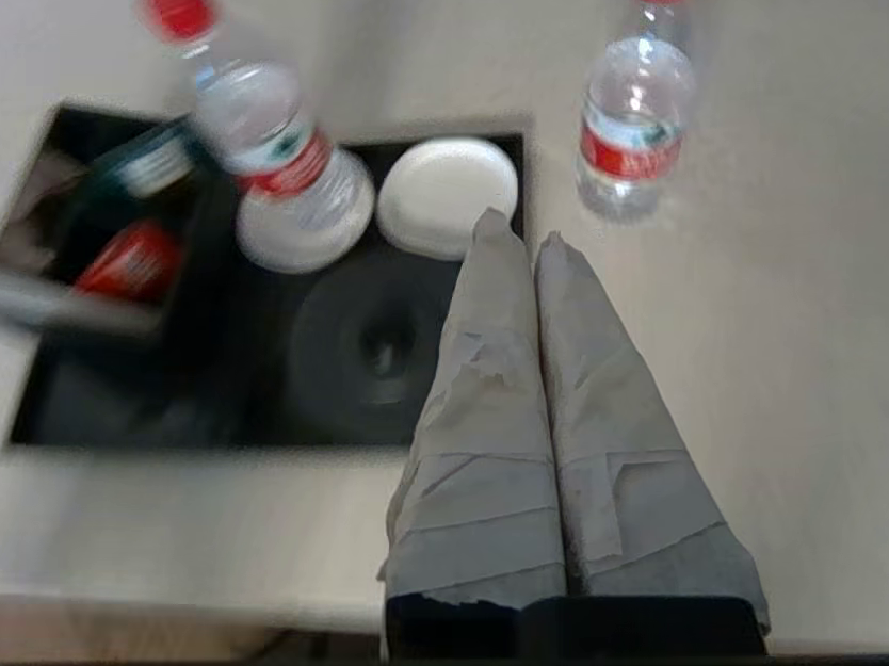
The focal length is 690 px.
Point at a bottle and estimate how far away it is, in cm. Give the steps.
Pixel: (642, 80)
Edge pixels: (596, 60), (695, 85)
Span in the image = √((695 - 596)² + (85 - 60)²) = 102 px
True span ≈ 5.3 cm
Depth = focal length · true span / span in the image = 690 · 5.3 / 102 = 35.9 cm
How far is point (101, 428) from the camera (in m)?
0.463
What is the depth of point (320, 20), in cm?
58.5
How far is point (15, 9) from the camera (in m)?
0.644
